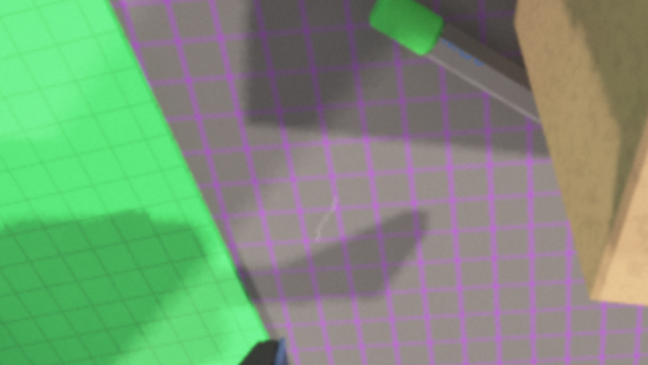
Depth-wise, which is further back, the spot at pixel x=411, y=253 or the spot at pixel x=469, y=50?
I think the spot at pixel x=411, y=253.
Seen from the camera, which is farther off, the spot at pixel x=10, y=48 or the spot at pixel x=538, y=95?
The spot at pixel x=10, y=48 is further away.
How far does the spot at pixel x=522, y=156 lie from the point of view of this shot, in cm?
18.2 cm or so.
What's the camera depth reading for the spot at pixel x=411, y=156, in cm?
It's 18.5 cm away.
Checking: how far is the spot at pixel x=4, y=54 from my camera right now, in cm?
Roughly 18.0 cm.
